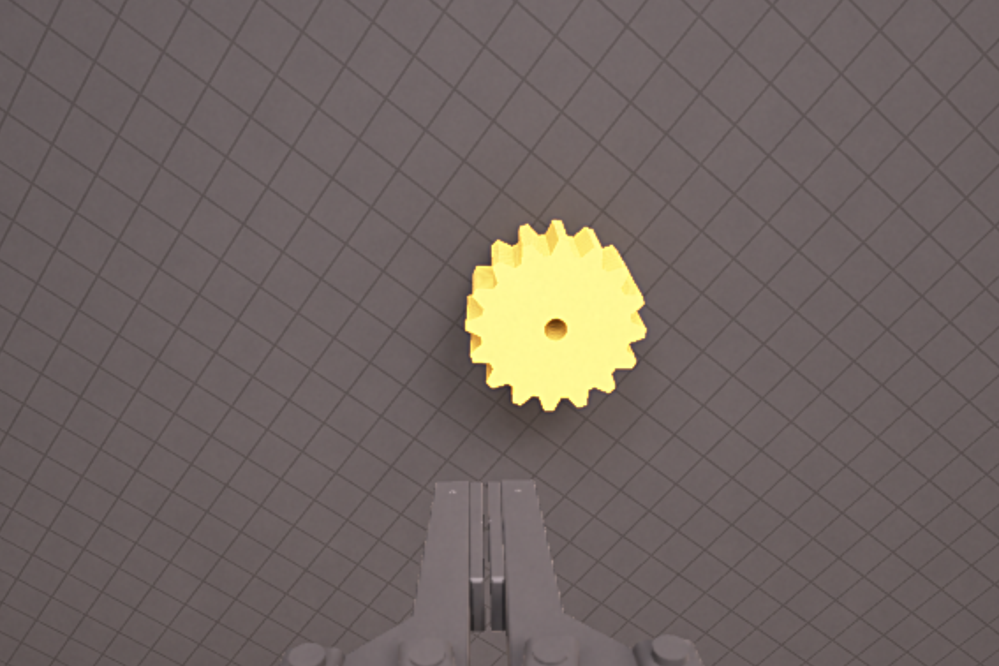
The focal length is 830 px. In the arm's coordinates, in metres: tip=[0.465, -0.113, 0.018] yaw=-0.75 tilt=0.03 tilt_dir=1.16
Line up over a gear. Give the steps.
Gear: pixel (543, 296)
Going straight down, the gripper lands at: (485, 327)
Offset right in the image ≈ 0.016 m
Offset up in the image ≈ 0.008 m
Image right, in the arm's axes = (cos(yaw), sin(yaw)) = (cos(-0.75), sin(-0.75)) = (0.732, -0.682)
Image up, in the arm's axes = (-sin(yaw), cos(yaw)) = (0.682, 0.732)
Move = offset right · image right + offset up · image up = 0.016 · (0.732, -0.682) + 0.008 · (0.682, 0.732) = (0.017, -0.005) m
Target = tip + move = (0.465, -0.113) + (0.017, -0.005) = (0.482, -0.118) m
Distance to move = √(0.017² + (-0.005)²) = 0.018 m
Lined up before moving (within 0.02 m)? 0.018 < 0.02, so yes
